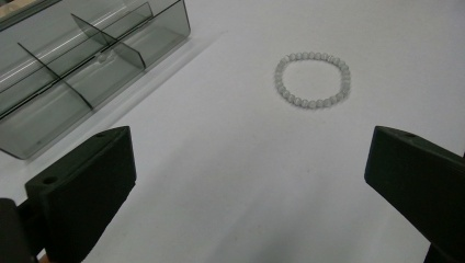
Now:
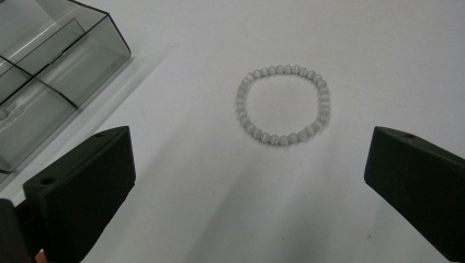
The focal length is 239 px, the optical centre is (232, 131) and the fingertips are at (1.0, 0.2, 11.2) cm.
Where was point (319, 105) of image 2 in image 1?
[341, 82]
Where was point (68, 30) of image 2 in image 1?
[137, 13]
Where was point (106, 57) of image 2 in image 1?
[167, 36]
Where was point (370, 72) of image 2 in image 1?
[384, 63]
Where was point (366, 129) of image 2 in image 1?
[378, 104]
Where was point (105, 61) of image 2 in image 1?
[166, 39]
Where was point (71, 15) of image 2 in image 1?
[144, 0]
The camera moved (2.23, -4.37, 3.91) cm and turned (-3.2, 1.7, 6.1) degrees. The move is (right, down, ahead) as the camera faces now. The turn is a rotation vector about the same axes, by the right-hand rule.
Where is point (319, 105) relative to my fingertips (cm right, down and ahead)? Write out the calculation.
Match in image 1: (341, 82)
Lens distortion: small
Without the rotation = (341, 82) rotated by (3.2, -1.7, -6.1) degrees = (328, 58)
Shift in y = 58 - 105 = -47 px
Pixels from centre = 58 - 131 = -73 px
Depth = (focal length · move down - pixels from centre · move ahead) / shift = (239 · (-4.37) - (-73) · 3.91) / (-47) = (-1044.43 - (-285.43)) / (-47) = -759 / (-47) = 16.1 cm
Right of the camera = (x - centre x) · depth / focal length = (319 - 232) · 16.1 / 239 = 5.9 cm
Down from the camera = (y - centre y) · depth / focal length = (105 - 131) · 16.1 / 239 = -1.8 cm
From the fingertips = (right, down, depth) - fingertips = (5.9, -1.8, 16.1) - (1.0, 0.2, 11.2) = (4.9, -2.0, 4.9) cm
Between the fingers? no
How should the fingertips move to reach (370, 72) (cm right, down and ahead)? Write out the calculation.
Match in image 1: (384, 63)
Lens distortion: small
Without the rotation = (384, 63) rotated by (3.2, -1.7, -6.1) degrees = (368, 34)
Shift in y = 34 - 72 = -38 px
Pixels from centre = 34 - 131 = -97 px
Depth = (focal length · move down - pixels from centre · move ahead) / shift = (239 · (-4.37) - (-97) · 3.91) / (-38) = (-1044.43 - (-379.27)) / (-38) = -665.16 / (-38) = 17.5 cm
Right of the camera = (x - centre x) · depth / focal length = (370 - 232) · 17.5 / 239 = 10.1 cm
Down from the camera = (y - centre y) · depth / focal length = (72 - 131) · 17.5 / 239 = -4.3 cm
From the fingertips = (right, down, depth) - fingertips = (10.1, -4.3, 17.5) - (1.0, 0.2, 11.2) = (9.1, -4.5, 6.3) cm
Between the fingers? no
